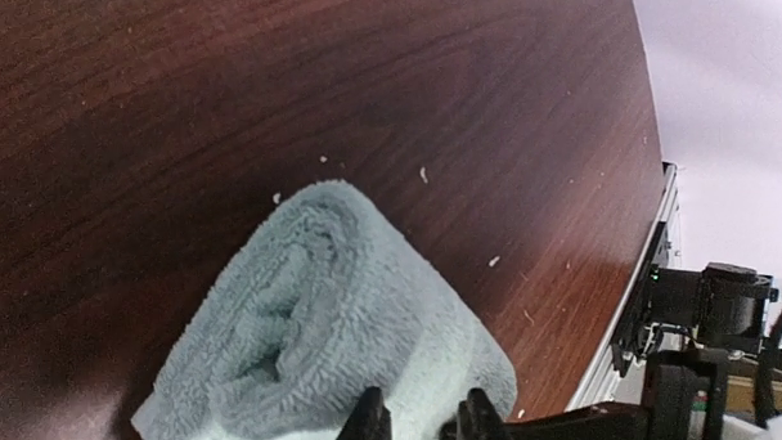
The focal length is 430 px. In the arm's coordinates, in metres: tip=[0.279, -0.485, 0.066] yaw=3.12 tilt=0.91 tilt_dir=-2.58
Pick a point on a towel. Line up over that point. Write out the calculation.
Towel: pixel (326, 310)
Going straight down, the gripper lands at: (294, 344)
Offset right in the image ≈ -0.013 m, ignoring height (the point only appears right of the landing spot because of the viewpoint)
Offset up in the image ≈ 0.023 m
Image right, in the arm's axes = (cos(yaw), sin(yaw)) = (cos(3.12), sin(3.12)) = (-1.000, 0.022)
Image up, in the arm's axes = (-sin(yaw), cos(yaw)) = (-0.022, -1.000)
Move = offset right × image right + offset up × image up = -0.013 × (-1.000, 0.022) + 0.023 × (-0.022, -1.000) = (0.012, -0.023) m
Target = tip + move = (0.279, -0.485) + (0.012, -0.023) = (0.291, -0.508) m
Distance to move = √(0.012² + (-0.023)²) = 0.026 m
Lined up to begin with (within 0.02 m)? 0.026 ≥ 0.02, so no
